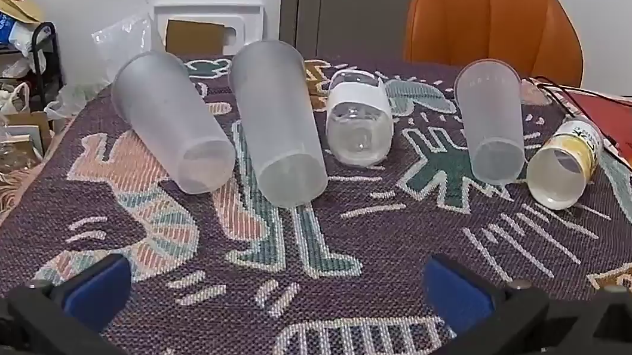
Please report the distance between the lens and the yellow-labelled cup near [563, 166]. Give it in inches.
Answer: 14 inches
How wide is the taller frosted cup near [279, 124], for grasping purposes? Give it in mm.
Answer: 63 millimetres
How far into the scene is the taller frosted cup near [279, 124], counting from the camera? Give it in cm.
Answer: 36 centimetres
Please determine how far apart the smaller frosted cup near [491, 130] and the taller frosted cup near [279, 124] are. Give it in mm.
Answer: 205 millimetres
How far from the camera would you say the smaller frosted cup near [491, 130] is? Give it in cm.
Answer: 39 centimetres
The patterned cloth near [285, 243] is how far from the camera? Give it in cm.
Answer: 32 centimetres
